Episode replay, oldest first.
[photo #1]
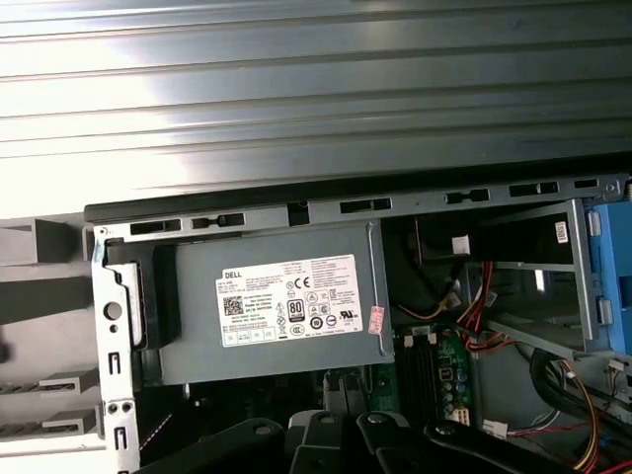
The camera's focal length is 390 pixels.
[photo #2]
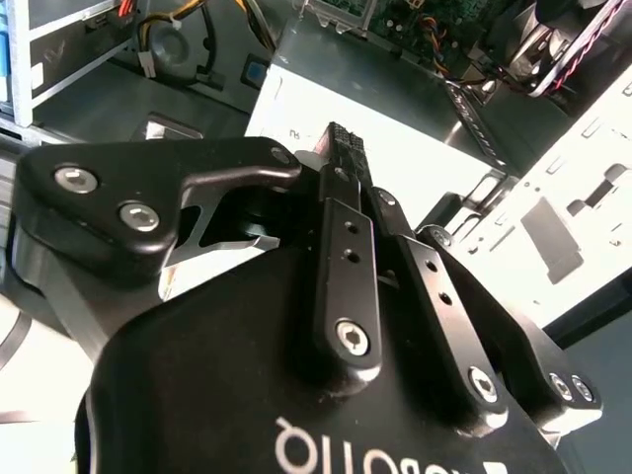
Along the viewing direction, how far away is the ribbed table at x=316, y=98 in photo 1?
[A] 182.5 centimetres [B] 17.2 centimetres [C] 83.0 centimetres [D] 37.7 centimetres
D
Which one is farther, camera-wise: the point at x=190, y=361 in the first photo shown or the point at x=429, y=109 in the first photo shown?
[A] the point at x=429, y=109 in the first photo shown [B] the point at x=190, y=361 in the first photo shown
A
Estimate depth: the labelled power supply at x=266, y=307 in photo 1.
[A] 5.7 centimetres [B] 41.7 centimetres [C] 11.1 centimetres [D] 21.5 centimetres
D
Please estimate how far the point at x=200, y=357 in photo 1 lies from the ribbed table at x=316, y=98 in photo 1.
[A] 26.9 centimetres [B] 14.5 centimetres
A
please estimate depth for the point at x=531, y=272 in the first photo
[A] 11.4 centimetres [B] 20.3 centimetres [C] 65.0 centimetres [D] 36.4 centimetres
D
